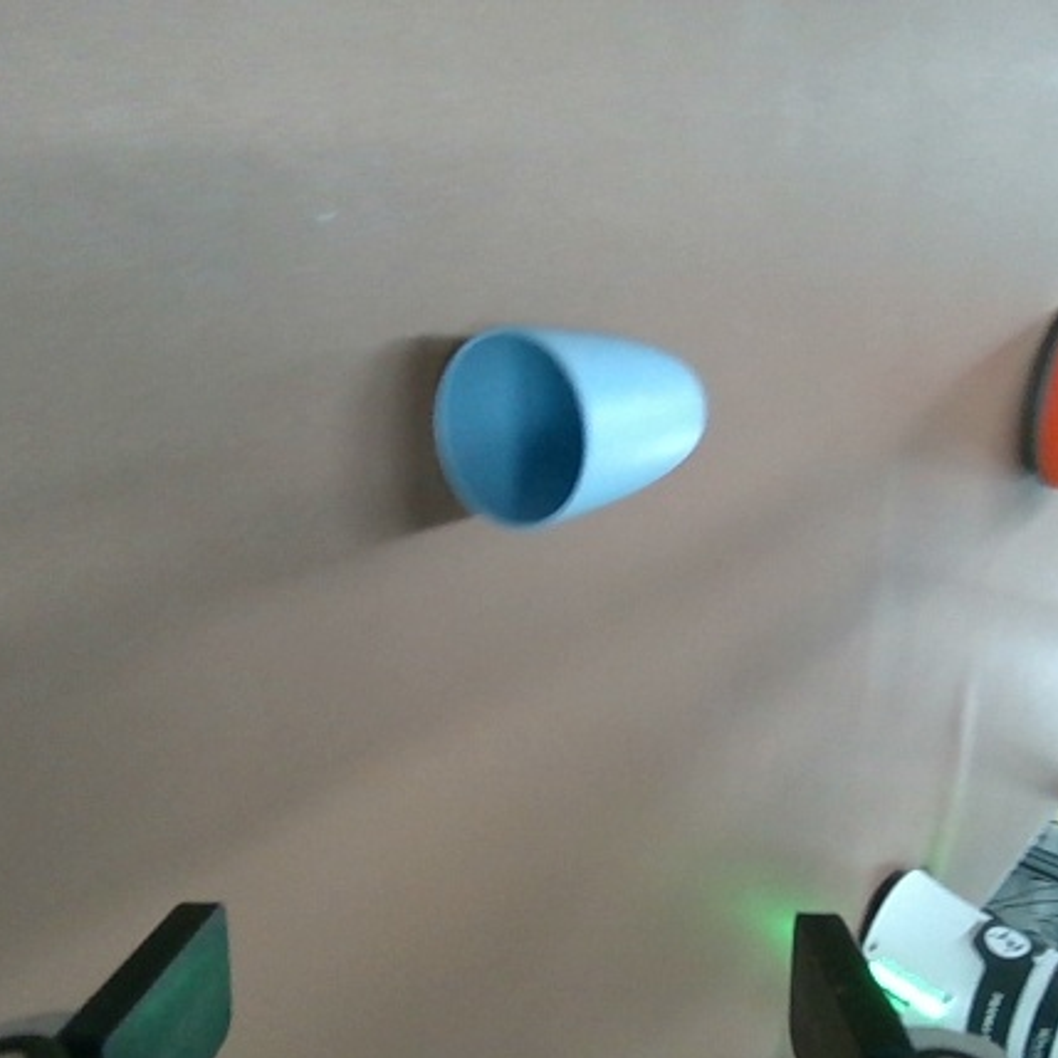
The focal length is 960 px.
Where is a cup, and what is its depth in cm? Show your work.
Position in the image: (554, 421)
Opposite edges: (569, 332), (569, 517)
Span in the image = 517 - 332 = 185 px
Real span: about 7.0 cm
Distance from the camera = focal length * real span / span in the image = 960 * 7.0 / 185 = 36.3 cm
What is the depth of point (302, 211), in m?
0.324
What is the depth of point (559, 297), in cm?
42.2
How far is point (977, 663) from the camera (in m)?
0.975
